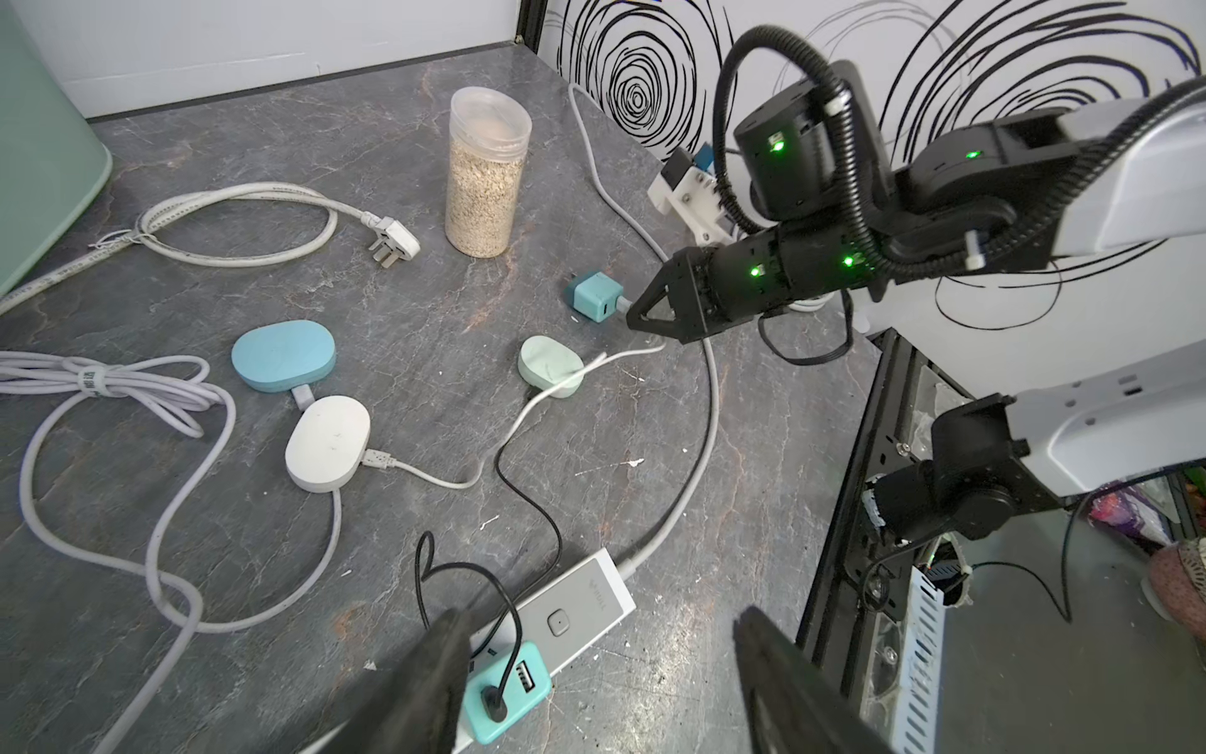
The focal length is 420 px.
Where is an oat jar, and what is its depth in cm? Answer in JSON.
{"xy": [487, 176], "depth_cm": 35.8}
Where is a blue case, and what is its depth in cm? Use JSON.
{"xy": [284, 357], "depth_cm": 29.1}
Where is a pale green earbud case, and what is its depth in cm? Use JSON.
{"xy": [552, 366], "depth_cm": 36.5}
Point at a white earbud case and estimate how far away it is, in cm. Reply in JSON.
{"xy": [326, 445], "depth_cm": 27.2}
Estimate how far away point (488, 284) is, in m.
0.41
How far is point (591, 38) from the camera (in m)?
0.66
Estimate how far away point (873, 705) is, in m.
0.34
